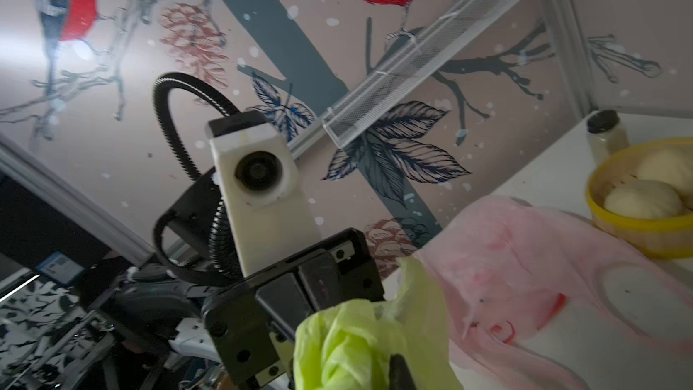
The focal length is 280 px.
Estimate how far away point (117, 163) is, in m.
0.57
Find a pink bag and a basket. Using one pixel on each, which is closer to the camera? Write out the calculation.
Pink bag: pixel (512, 259), depth ~ 49.7 cm
Basket: pixel (675, 242), depth ~ 35.0 cm
Depths: 35.0 < 49.7
Answer: basket
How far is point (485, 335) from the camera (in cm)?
41.7
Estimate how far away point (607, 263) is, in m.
0.40
